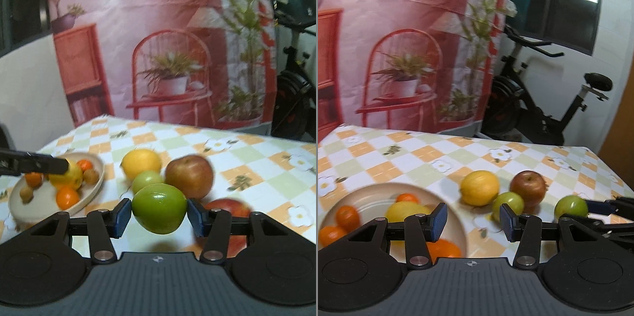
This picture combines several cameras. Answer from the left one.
the green apple at <159, 208> width, estimated - 4.0 cm
farther from viewpoint the yellow lemon at <141, 163> vs the red apple at <189, 176> - The yellow lemon
